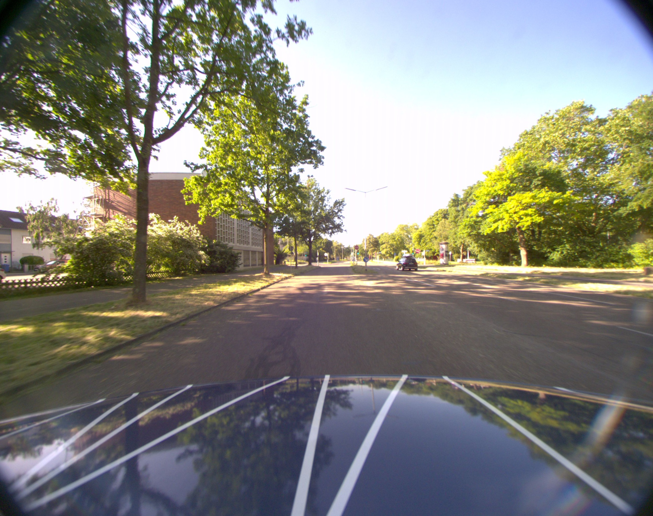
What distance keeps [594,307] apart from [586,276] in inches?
474

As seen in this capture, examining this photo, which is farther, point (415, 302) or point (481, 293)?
point (481, 293)

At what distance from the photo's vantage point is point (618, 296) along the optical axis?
32.5 feet

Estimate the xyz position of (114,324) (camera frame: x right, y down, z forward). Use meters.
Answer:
(-5.25, 1.58, 5.64)

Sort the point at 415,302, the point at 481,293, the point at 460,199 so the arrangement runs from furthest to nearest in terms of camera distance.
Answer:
the point at 460,199 > the point at 481,293 > the point at 415,302

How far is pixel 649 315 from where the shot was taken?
6871mm

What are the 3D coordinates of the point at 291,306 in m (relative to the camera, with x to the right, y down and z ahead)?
(-1.30, 1.64, 8.23)

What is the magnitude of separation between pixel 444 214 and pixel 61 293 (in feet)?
280

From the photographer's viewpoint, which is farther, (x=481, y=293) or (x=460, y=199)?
(x=460, y=199)

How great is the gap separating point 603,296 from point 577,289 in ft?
6.84

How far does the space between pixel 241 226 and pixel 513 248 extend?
116ft

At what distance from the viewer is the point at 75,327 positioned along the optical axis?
17.7 feet

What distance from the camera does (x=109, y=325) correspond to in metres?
5.58

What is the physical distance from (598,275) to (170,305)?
26503 mm

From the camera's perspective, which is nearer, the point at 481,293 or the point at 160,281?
the point at 481,293

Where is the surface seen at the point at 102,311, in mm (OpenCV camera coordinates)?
(-6933, 1554, 7065)

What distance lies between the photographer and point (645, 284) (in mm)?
12230

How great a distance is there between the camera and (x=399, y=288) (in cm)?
1220

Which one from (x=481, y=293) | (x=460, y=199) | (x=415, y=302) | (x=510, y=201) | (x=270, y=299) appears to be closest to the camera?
(x=415, y=302)

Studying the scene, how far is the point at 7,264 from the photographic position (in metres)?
30.6

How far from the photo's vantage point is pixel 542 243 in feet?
98.1

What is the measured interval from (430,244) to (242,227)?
66.9m

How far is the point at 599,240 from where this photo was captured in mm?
24318
